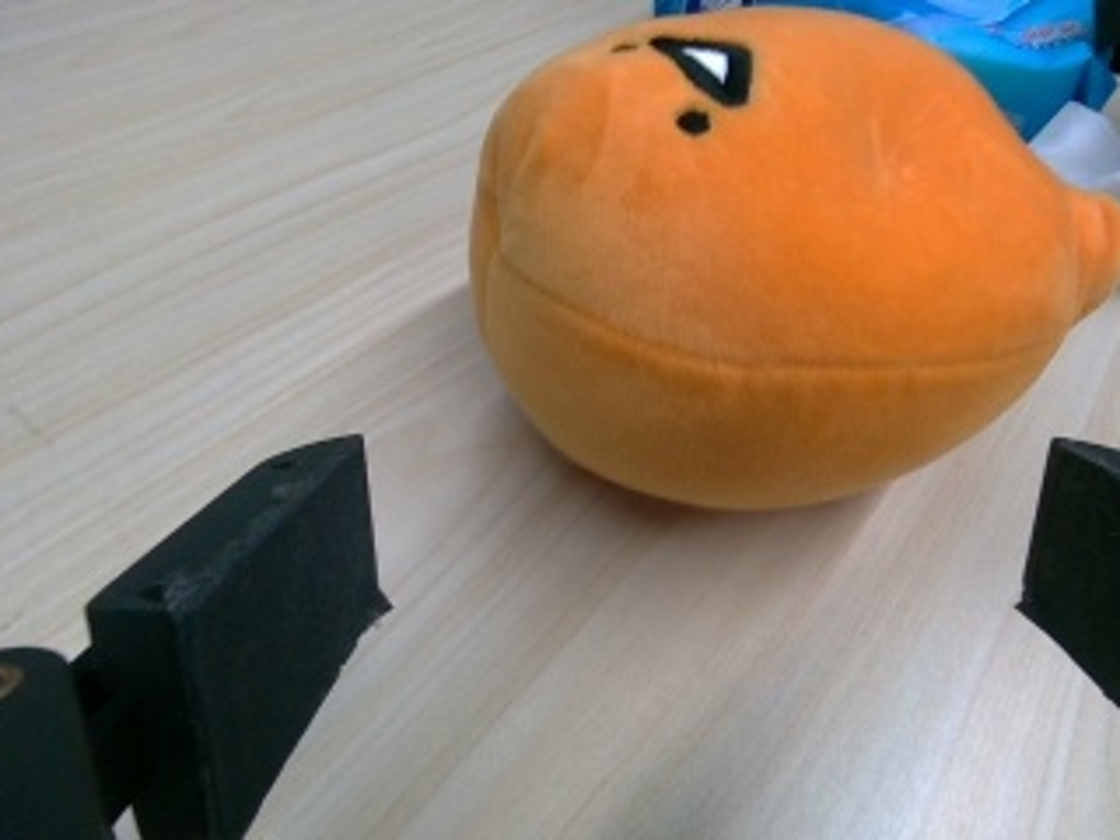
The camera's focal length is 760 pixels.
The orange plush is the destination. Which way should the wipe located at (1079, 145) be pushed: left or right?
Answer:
Left.
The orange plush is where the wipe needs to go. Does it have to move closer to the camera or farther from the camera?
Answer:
Closer.
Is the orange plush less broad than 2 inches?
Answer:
No.
